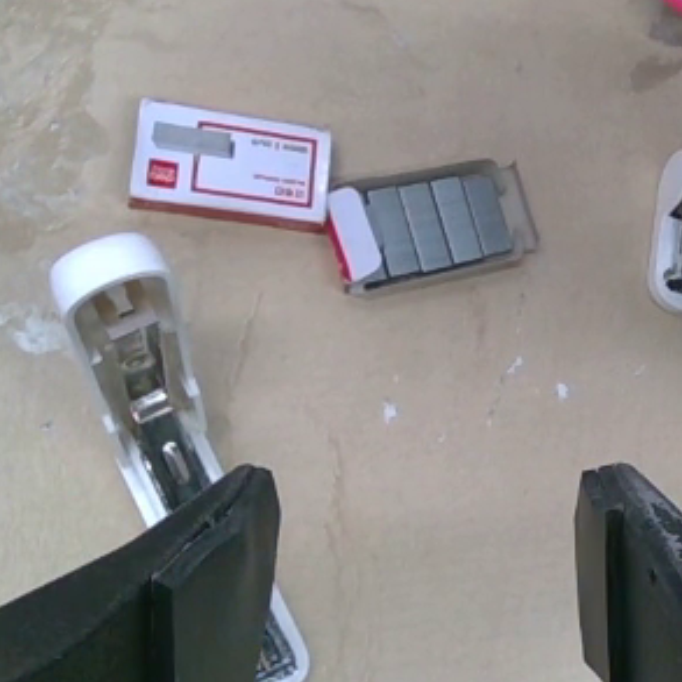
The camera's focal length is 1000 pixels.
width of the red-and-white box near <233, 168>: 4 cm
the red-and-white box near <233, 168> long side: 7 cm
depth at the red-and-white box near <233, 168>: 36 cm
